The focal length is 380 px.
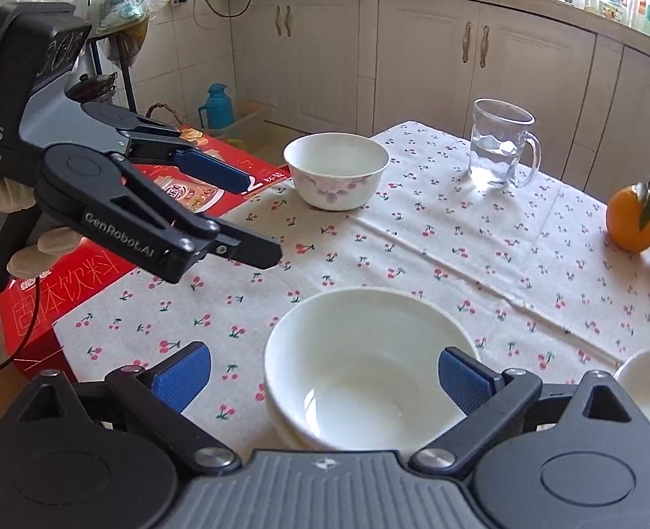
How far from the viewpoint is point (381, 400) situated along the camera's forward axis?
8.31 inches

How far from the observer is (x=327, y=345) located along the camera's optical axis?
0.687 feet

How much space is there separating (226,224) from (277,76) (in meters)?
1.628

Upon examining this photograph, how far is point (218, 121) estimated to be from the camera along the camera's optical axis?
155.1cm

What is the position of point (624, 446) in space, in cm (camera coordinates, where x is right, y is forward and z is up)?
(5.4, 4.6, -3.3)

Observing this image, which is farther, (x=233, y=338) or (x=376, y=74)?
(x=376, y=74)

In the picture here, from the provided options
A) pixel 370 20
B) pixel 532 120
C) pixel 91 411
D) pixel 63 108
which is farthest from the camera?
pixel 370 20

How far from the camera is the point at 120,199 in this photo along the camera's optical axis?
143 millimetres

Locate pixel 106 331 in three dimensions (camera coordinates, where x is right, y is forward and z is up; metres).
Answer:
(-0.181, 0.270, -0.055)

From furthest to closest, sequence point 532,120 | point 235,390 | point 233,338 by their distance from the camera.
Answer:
1. point 532,120
2. point 233,338
3. point 235,390

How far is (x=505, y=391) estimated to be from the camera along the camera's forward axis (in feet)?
0.272

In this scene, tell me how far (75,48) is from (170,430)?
0.200 meters

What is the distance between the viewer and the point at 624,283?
312 millimetres

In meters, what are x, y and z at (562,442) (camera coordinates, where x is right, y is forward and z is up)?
(0.042, 0.052, -0.032)

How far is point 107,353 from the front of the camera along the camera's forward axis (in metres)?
0.253

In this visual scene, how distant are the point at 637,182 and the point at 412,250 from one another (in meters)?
1.007

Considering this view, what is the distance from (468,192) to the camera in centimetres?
43.0

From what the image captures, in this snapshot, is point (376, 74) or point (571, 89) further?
point (376, 74)

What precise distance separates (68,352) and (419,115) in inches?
50.58

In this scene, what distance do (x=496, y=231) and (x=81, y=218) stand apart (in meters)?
0.372

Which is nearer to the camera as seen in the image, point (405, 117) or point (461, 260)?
point (461, 260)

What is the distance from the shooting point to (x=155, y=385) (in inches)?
3.65

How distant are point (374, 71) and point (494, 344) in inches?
49.28
